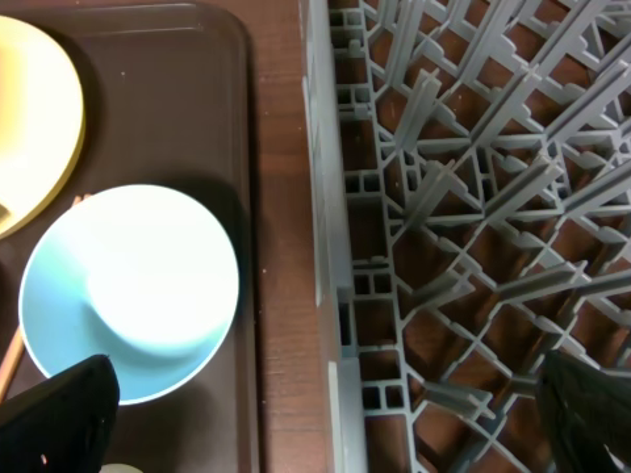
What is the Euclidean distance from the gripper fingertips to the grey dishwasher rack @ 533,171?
178 mm

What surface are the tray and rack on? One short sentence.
They are on a dark brown wooden surface.

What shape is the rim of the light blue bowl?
Round

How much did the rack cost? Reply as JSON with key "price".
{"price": "can't tell from the photo"}

